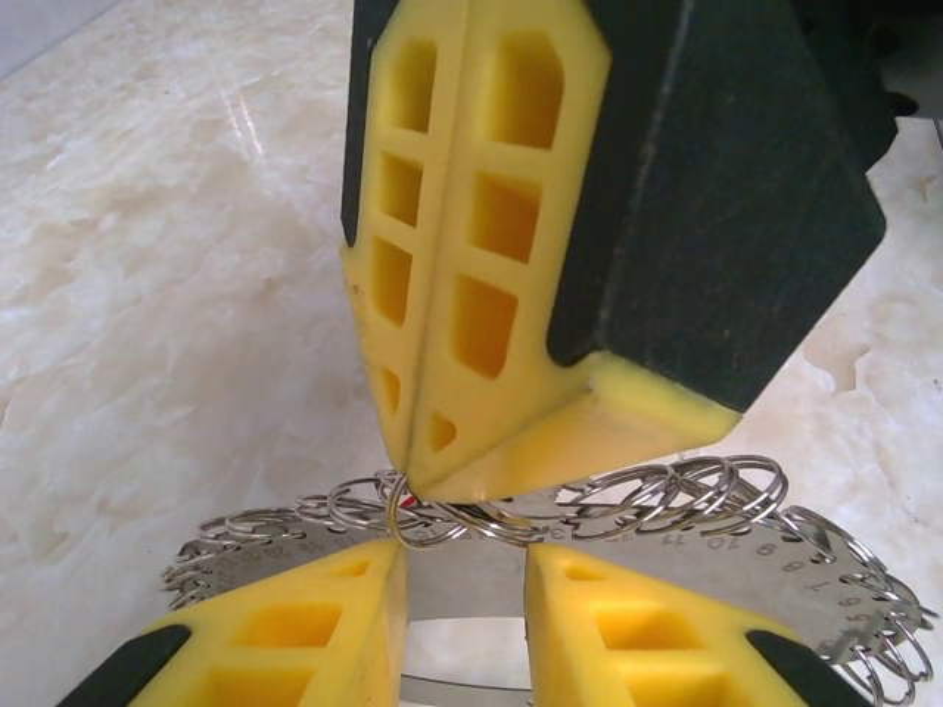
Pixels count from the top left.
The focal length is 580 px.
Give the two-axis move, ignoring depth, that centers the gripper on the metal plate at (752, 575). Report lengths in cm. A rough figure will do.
right 6, down 3

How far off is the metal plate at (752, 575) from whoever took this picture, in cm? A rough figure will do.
13

